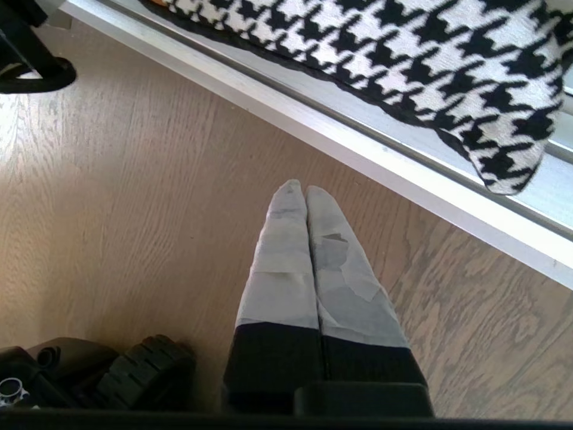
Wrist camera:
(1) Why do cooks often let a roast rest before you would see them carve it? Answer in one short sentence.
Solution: Resting helps the meat hold on to its juices when it is cut.
(2) farther from camera: the wood floor near (122, 197) than the spot at (415, 60)? Yes or no?
Solution: Yes
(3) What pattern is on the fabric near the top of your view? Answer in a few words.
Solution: Black and white houndstooth
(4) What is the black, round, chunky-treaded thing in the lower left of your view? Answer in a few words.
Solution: A wheel
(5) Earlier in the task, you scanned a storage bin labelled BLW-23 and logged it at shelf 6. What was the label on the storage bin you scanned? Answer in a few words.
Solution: BLW-23
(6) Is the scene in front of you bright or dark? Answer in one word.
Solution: Bright
